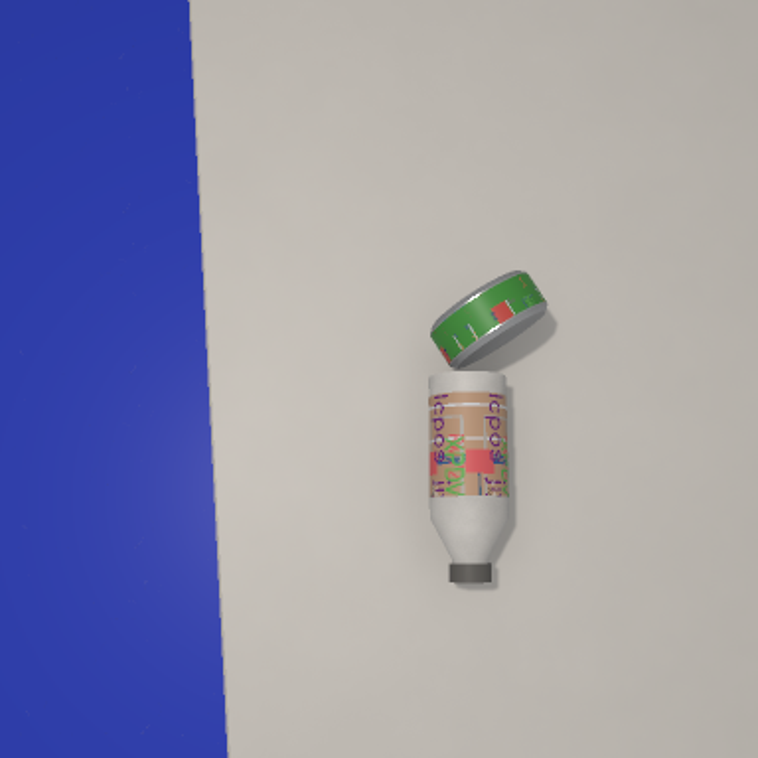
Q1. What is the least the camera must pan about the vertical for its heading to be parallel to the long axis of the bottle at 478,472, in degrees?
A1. 1°.

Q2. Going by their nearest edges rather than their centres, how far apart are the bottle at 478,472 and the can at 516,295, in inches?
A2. 0.2 in.

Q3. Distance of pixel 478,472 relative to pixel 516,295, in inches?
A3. 5.0 in.

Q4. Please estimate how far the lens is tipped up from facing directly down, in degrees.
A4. 10°.

